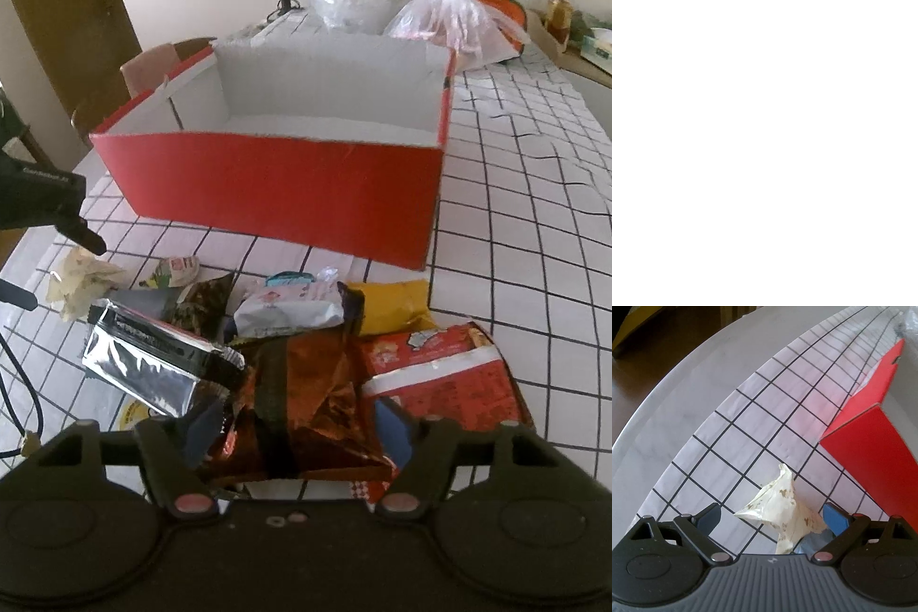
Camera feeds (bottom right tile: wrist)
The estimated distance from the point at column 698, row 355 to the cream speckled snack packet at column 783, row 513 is 0.23 m.
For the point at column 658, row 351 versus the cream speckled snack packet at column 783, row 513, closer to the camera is the cream speckled snack packet at column 783, row 513.
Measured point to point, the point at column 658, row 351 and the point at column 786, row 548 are 1.38 m apart.
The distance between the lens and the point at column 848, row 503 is 0.20 m.
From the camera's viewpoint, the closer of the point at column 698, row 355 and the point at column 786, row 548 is the point at column 786, row 548.
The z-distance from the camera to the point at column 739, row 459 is 0.19 m.
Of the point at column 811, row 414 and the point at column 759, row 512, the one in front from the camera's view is the point at column 759, row 512.
